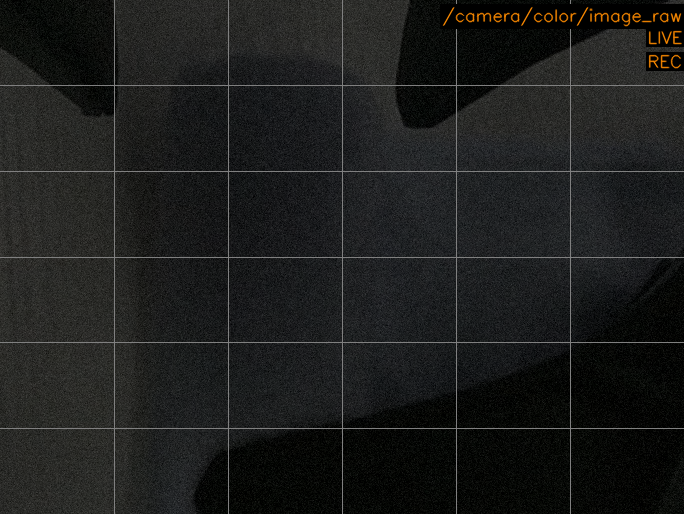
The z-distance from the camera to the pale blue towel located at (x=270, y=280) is 19.4 centimetres.
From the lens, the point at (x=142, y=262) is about 20.3 centimetres away.
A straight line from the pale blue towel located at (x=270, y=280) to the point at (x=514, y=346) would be 7.3 centimetres long.
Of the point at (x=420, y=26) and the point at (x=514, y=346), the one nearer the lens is the point at (x=420, y=26).
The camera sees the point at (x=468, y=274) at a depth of 22.5 centimetres.
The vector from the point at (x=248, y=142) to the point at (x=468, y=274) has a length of 8.4 centimetres.
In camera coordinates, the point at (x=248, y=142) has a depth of 16.7 centimetres.
